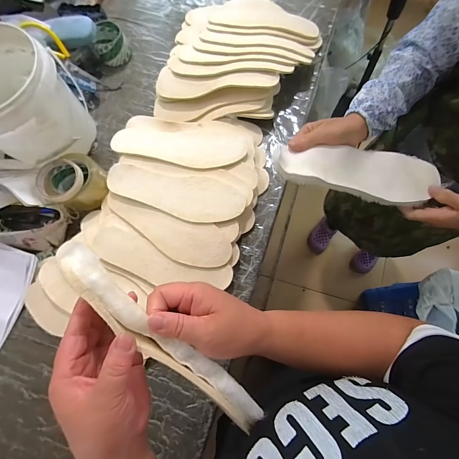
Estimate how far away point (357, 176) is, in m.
0.397
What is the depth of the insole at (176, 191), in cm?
54.3
